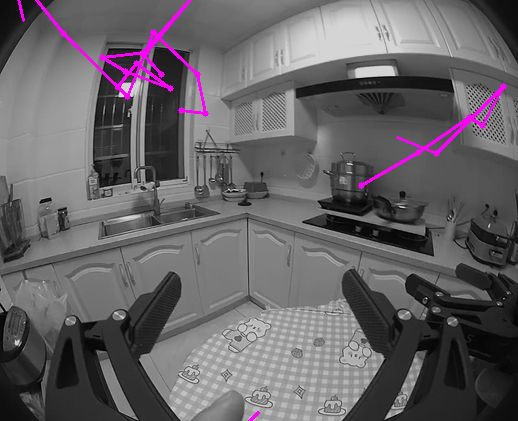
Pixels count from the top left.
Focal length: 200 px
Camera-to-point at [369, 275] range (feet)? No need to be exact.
approximately 3 feet
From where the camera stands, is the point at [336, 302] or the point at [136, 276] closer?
the point at [336, 302]
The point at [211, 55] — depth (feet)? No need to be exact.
approximately 5 feet
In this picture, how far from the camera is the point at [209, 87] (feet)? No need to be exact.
approximately 5 feet
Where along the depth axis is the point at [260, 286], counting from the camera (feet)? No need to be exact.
approximately 5 feet
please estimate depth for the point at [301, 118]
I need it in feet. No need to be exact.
approximately 4 feet
